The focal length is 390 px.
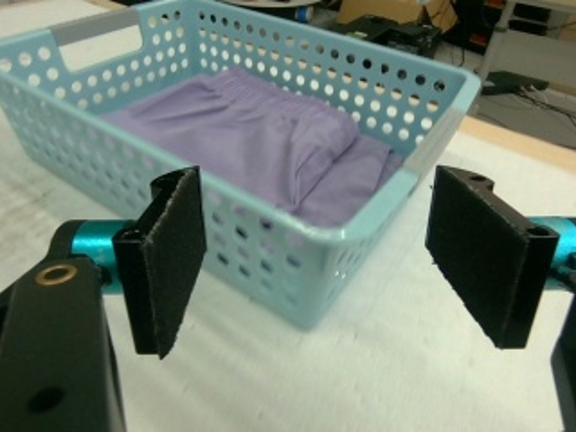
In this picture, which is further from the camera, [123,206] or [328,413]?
[123,206]

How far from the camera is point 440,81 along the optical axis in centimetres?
29.1

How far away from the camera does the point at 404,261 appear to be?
25.4 centimetres

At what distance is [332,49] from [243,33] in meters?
0.093

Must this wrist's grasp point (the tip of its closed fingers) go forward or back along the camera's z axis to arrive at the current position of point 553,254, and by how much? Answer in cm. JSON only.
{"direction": "back", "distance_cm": 4.1}

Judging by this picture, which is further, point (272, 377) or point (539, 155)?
point (539, 155)

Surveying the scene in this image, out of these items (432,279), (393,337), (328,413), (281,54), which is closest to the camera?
(328,413)

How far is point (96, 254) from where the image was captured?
3.14 inches

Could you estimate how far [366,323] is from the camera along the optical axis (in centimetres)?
21.9

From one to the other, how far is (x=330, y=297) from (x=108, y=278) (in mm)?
145

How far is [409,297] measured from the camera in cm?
23.3

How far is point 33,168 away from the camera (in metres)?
0.299

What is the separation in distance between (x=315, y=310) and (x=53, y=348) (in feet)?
0.507

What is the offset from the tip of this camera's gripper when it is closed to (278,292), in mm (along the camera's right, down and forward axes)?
(-13, 33, 90)

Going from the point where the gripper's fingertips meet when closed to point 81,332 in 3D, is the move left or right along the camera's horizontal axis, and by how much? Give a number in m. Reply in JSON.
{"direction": "left", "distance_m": 0.038}

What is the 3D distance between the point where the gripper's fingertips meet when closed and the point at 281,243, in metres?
0.061

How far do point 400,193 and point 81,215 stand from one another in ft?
0.693

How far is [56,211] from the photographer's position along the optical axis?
26.6 centimetres

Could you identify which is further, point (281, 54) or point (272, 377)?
point (281, 54)

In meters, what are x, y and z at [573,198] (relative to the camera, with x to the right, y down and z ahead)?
(0.231, -0.014, 0.316)

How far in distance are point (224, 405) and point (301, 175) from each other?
6.60 inches

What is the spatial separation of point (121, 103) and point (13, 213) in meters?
0.146

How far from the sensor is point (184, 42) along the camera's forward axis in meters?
0.396

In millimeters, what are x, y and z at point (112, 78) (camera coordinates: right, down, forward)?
(-156, -123, 346)

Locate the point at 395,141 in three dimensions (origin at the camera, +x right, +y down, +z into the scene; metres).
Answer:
(0.091, -0.063, 0.332)

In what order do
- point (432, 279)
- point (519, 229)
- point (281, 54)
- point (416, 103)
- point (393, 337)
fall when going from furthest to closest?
point (281, 54), point (416, 103), point (432, 279), point (393, 337), point (519, 229)

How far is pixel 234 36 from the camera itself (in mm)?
373
